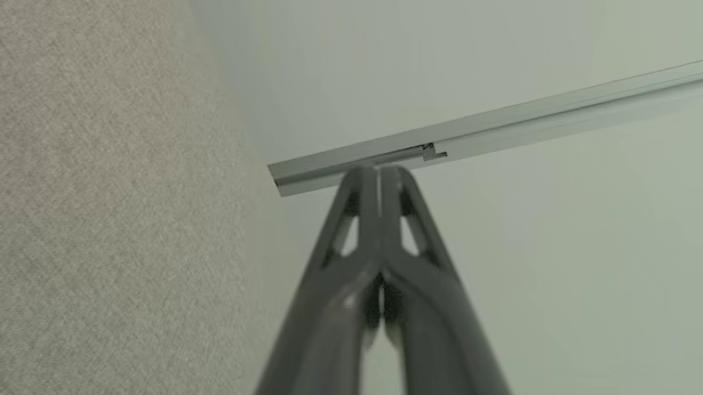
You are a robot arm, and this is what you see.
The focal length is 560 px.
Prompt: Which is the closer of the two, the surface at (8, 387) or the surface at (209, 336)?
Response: surface at (8, 387)

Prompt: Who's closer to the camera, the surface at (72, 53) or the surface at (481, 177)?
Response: surface at (72, 53)

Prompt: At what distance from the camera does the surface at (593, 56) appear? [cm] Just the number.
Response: 70.7

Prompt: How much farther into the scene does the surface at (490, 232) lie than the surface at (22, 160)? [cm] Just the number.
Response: 67.6

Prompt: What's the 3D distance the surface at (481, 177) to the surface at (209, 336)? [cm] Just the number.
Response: 59.7

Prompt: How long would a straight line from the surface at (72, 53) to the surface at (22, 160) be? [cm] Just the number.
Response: 6.5

